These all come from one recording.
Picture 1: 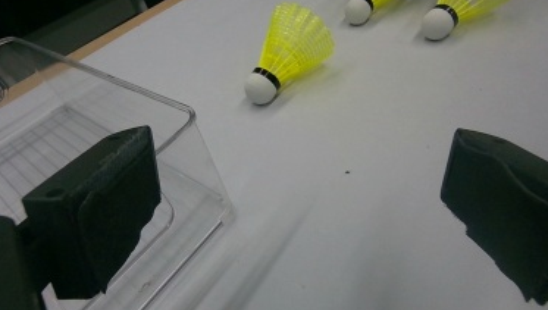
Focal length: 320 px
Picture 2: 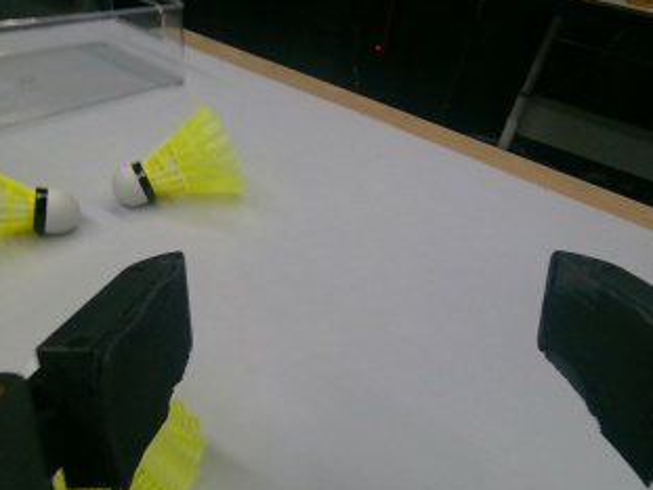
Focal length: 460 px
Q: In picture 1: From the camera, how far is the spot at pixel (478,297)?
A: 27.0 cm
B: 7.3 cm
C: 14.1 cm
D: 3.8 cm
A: C: 14.1 cm
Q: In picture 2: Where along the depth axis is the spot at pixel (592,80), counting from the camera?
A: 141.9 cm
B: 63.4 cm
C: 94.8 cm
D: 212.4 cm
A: A: 141.9 cm
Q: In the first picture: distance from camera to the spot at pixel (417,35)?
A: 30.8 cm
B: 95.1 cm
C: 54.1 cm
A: A: 30.8 cm
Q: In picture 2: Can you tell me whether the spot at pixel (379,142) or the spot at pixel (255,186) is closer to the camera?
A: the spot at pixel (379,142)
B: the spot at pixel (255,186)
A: B: the spot at pixel (255,186)
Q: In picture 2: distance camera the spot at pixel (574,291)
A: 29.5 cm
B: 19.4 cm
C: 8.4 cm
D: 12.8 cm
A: C: 8.4 cm
